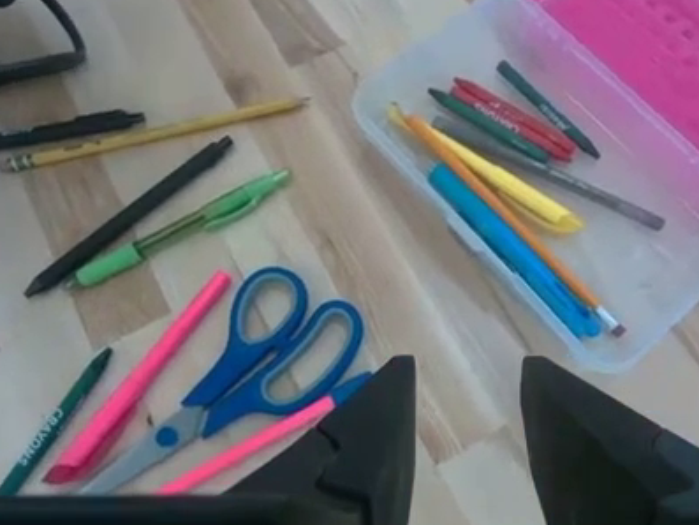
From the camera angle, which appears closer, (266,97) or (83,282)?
(83,282)

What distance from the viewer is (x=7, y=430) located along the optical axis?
0.319 m

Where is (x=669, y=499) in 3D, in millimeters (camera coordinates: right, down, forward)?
(32, 24, 54)

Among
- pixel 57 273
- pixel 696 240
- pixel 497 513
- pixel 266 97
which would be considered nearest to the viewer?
pixel 497 513

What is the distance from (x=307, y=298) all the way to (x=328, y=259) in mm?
27

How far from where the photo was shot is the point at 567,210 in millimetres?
320

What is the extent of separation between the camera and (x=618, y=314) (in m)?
0.310

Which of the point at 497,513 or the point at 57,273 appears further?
the point at 57,273

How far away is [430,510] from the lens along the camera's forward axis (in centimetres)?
28.8

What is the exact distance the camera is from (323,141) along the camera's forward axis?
0.365 meters

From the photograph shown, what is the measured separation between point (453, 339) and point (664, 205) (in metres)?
0.153

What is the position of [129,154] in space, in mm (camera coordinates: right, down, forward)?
(-134, -66, 371)

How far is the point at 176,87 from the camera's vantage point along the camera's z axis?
0.386 m

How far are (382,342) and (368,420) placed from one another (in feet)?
0.800

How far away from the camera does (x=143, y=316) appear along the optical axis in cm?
33.5

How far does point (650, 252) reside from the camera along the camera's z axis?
319mm

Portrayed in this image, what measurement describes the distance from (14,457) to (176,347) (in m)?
0.097

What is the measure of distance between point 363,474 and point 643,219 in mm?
316

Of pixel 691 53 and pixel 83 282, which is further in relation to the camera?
pixel 691 53

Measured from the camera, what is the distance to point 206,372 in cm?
32.1

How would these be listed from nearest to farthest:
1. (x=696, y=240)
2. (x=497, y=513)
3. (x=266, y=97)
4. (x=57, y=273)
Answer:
(x=497, y=513), (x=696, y=240), (x=57, y=273), (x=266, y=97)

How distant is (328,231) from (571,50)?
0.601ft

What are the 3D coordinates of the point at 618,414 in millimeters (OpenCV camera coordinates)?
(37, 21, 75)
